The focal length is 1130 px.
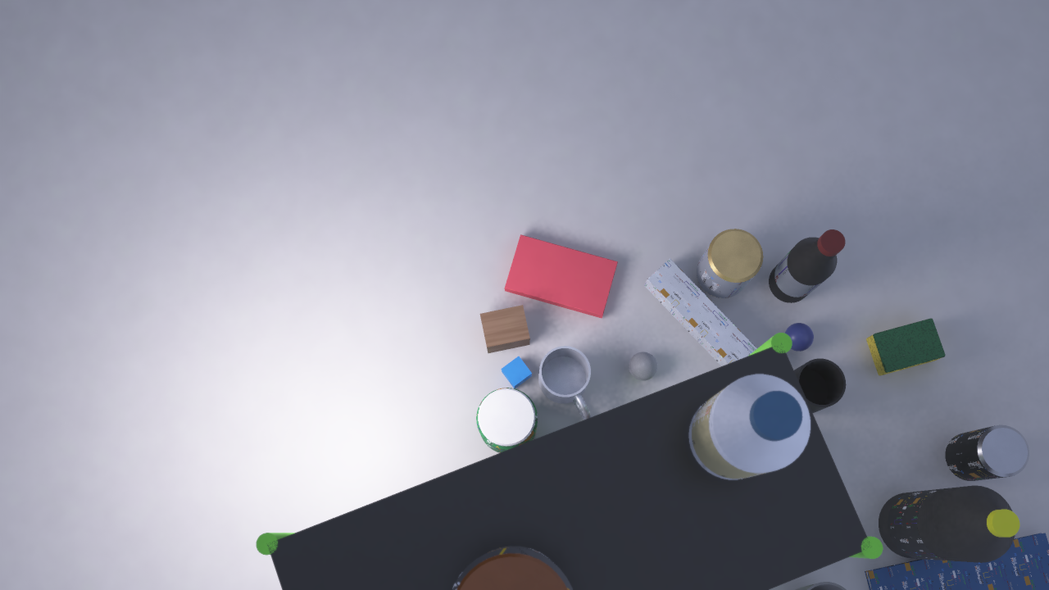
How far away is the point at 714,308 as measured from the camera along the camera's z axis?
1.555 meters

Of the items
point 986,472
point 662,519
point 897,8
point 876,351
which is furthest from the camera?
point 897,8

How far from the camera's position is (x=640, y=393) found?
1.572 m

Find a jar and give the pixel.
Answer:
[506, 419]

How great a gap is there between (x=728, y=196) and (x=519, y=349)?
376 mm

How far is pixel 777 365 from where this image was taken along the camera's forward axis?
2.812 ft

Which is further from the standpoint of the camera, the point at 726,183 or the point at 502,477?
the point at 726,183

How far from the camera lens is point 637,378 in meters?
1.552

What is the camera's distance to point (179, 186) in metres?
1.634

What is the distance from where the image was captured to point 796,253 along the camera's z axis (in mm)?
1460

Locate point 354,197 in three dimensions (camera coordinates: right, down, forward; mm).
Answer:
(-246, -141, 1631)

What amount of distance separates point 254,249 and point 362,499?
390mm

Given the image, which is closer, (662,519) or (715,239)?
(662,519)

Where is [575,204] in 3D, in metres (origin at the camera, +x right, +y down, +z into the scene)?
(0.074, -0.131, 1.628)

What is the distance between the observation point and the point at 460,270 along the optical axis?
1608mm

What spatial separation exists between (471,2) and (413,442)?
662 millimetres

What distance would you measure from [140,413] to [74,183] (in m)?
0.354

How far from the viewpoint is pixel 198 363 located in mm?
1581
